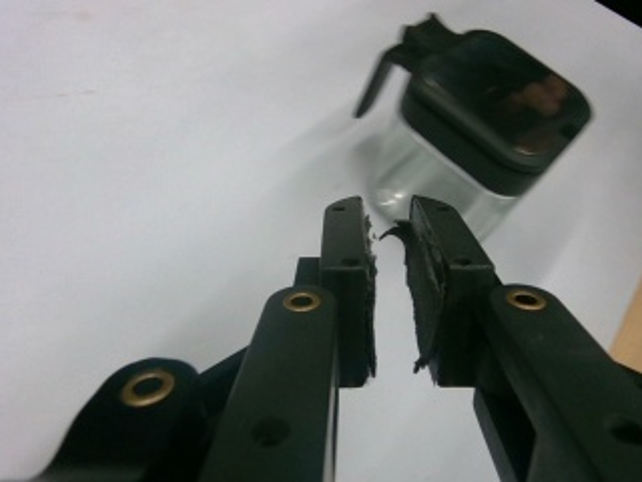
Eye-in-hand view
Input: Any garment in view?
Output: No.
Input: The jar seen at (476, 131) is how far from the camera? Measure in mm.
Output: 176 mm.
Input: the depth at the point at (5, 328)? Measure in mm.
Output: 193 mm.
